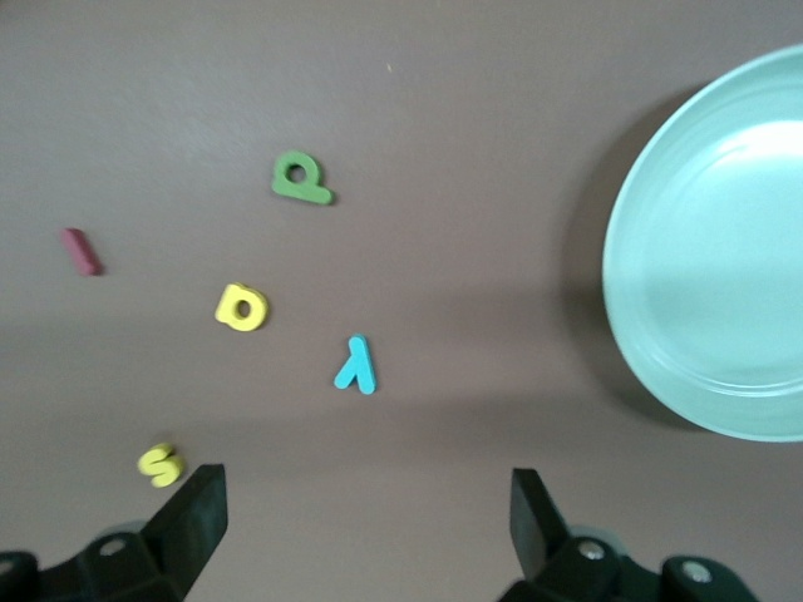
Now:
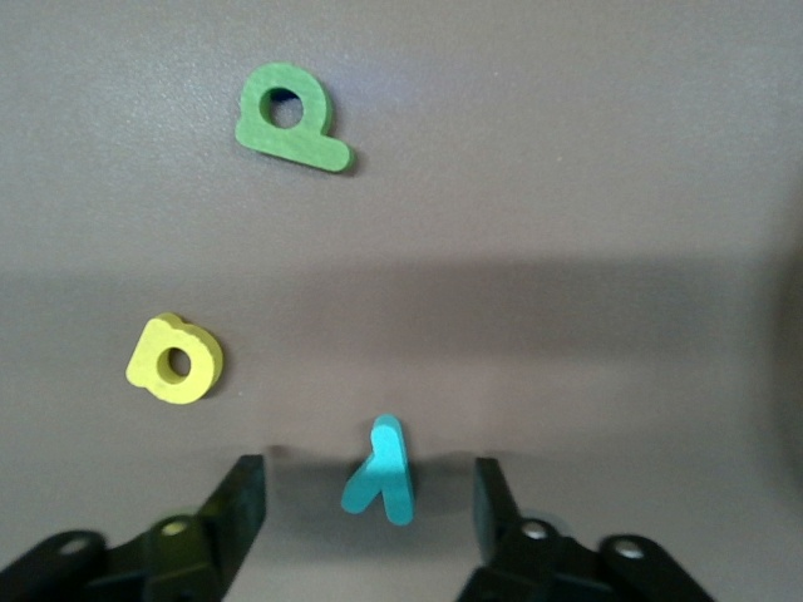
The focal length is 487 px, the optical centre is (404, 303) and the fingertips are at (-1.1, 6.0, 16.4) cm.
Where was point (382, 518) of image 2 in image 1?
[357, 390]
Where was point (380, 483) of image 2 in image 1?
[355, 371]
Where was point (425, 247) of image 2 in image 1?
[373, 241]
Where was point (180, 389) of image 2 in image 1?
[245, 322]
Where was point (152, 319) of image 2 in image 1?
[229, 284]
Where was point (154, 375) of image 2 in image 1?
[231, 315]
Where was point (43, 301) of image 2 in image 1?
[168, 278]
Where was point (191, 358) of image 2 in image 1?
[251, 305]
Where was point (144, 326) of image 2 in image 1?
[224, 289]
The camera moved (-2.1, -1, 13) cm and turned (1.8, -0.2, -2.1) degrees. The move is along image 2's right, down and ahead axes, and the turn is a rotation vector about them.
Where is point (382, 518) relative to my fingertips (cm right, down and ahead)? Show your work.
Same point in image 1: (357, 390)
Lens distortion: small
Corrected for the turn = (357, 390) rotated by (-1.8, 0.2, 2.1) degrees = (355, 404)
Parallax in y = 404 - 518 = -114 px
Pixels from centre = 404 - 303 = 101 px
Depth = (focal length × move down - pixels from centre × move ahead) / parallax = (487 × (-1) - 101 × 13) / (-114) = (-487 - 1313) / (-114) = -1800 / (-114) = 15.8 cm
Right of the camera = (x - centre x) × depth / focal length = (382 - 404) × 15.8 / 487 = -0.7 cm
Down from the camera = (y - centre y) × depth / focal length = (518 - 303) × 15.8 / 487 = 7.0 cm
Offset = (right, down, depth) - fingertips = (-0.7, 7.0, 15.8) - (-1.1, 6.0, 16.4) = (0.4, 1.0, -0.6) cm
Between the fingers? maybe
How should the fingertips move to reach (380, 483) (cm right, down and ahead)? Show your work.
Same point in image 1: (355, 371)
Lens distortion: small
Corrected for the turn = (355, 371) rotated by (-1.8, 0.2, 2.1) degrees = (354, 385)
Parallax in y = 385 - 483 = -98 px
Pixels from centre = 385 - 303 = 82 px
Depth = (focal length × move down - pixels from centre × move ahead) / parallax = (487 × (-1) - 82 × 13) / (-98) = (-487 - 1066) / (-98) = -1553 / (-98) = 15.8 cm
Right of the camera = (x - centre x) × depth / focal length = (380 - 404) × 15.8 / 487 = -0.8 cm
Down from the camera = (y - centre y) × depth / focal length = (483 - 303) × 15.8 / 487 = 5.8 cm
Offset = (right, down, depth) - fingertips = (-0.8, 5.8, 15.8) - (-1.1, 6.0, 16.4) = (0.3, -0.2, -0.6) cm
Between the fingers? yes
